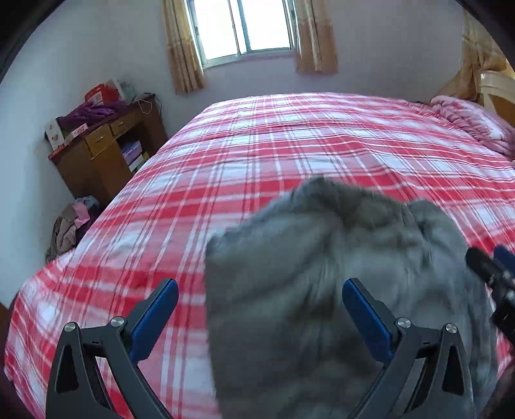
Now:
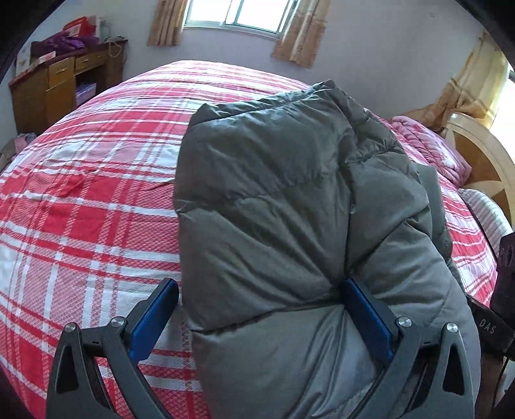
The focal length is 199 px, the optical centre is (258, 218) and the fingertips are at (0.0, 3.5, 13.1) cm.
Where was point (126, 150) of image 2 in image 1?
[176, 239]
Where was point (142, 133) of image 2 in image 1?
[187, 218]
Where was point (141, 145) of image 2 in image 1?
[188, 232]
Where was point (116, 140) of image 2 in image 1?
[166, 228]
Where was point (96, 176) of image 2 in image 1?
[156, 272]
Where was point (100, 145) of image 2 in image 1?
[153, 236]
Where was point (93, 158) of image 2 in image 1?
[150, 252]
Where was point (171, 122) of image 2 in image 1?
[210, 200]
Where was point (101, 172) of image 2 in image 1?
[159, 267]
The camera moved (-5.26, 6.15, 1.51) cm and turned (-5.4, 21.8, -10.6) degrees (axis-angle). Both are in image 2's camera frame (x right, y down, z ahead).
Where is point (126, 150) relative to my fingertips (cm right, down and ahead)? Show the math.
Match in image 1: (176, 239)
Lens distortion: too large to triangulate
Depth ≈ 19.4 cm
Right of the camera ≈ -16.2 cm
Down from the camera ≈ -8.3 cm
Offset = (right, down, depth) − fingertips = (-16.2, -8.3, 19.4) − (0.0, 3.5, 13.1) = (-16.2, -11.8, 6.3) cm
Between the fingers? no
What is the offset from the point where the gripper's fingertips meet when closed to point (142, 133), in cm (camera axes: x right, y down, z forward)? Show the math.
Match in image 1: (187, 218)
Lens distortion: too large to triangulate
Depth ≈ 22.3 cm
Right of the camera ≈ -16.0 cm
Down from the camera ≈ -11.6 cm
Offset = (right, down, depth) − fingertips = (-16.0, -11.6, 22.3) − (0.0, 3.5, 13.1) = (-16.0, -15.1, 9.2) cm
Between the fingers? no
